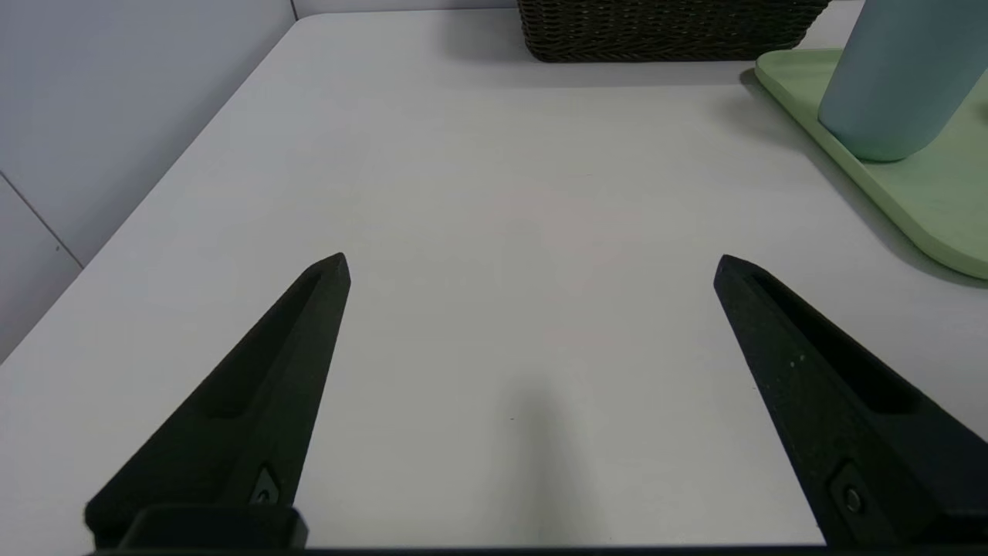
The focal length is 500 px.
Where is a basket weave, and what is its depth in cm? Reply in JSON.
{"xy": [577, 29], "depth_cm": 41.2}
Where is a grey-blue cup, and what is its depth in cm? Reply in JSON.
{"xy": [914, 59], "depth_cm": 26.9}
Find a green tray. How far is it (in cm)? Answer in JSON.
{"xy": [928, 188], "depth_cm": 28.9}
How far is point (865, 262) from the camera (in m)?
0.250
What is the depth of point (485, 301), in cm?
24.1
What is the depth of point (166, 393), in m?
0.211
